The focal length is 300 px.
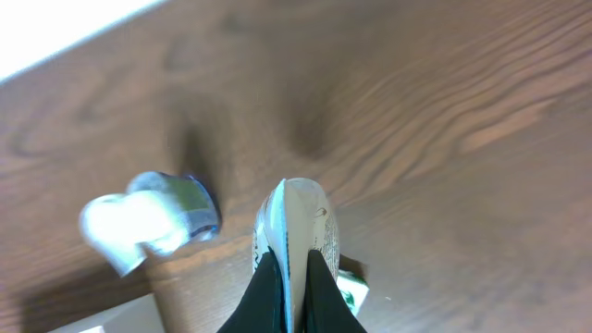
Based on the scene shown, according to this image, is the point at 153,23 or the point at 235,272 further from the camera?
the point at 153,23

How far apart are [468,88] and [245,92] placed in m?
0.267

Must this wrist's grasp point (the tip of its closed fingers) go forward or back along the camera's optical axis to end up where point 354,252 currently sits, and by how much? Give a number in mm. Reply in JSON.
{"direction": "forward", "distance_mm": 253}

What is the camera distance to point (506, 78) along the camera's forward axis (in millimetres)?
347

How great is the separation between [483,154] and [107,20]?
0.503 meters

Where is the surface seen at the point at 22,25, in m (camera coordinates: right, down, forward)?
(-0.319, -0.165, 0.352)

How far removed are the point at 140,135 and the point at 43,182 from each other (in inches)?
5.86

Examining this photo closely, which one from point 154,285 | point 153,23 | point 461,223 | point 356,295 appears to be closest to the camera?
point 356,295

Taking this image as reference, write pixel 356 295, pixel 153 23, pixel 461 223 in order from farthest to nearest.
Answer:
pixel 153 23
pixel 461 223
pixel 356 295

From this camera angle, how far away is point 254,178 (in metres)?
0.368

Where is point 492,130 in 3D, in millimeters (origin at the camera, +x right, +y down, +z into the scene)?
(230, -40, 343)

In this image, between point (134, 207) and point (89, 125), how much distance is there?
0.232 m

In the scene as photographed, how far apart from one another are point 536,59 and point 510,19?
0.184ft

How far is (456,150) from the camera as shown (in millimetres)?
346

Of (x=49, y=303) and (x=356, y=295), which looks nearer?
(x=356, y=295)

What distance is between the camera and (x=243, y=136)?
373 mm

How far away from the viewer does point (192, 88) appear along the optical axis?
0.385m

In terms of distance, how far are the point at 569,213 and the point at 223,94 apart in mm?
421

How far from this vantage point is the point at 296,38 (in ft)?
1.237

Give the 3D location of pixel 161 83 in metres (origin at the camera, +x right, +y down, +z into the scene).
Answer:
(-0.172, -0.107, 0.390)

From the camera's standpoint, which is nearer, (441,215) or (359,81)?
(441,215)

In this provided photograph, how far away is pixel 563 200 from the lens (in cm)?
33.0

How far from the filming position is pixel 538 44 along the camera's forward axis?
1.136 ft

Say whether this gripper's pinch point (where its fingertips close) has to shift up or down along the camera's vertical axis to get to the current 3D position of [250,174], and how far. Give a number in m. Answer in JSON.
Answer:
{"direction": "up", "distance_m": 0.024}

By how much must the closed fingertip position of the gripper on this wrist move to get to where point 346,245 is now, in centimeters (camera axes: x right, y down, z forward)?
(6.2, 5.9, 25.5)

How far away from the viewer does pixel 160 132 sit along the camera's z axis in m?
0.385

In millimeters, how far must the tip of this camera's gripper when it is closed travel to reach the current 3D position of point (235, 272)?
290
